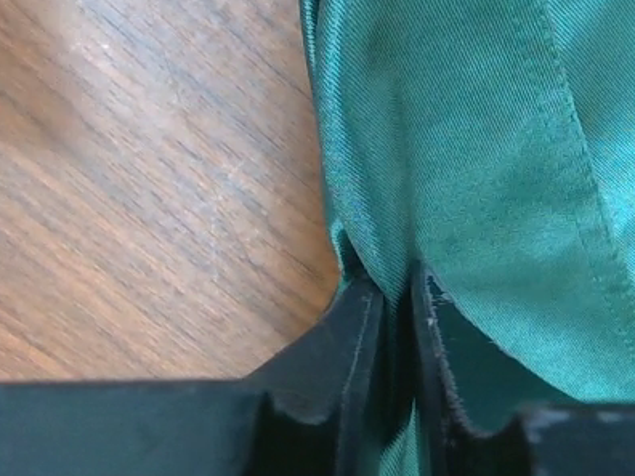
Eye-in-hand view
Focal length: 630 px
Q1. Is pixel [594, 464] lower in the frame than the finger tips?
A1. Yes.

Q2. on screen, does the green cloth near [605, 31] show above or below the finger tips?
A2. Above.

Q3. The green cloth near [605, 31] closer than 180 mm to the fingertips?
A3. Yes.

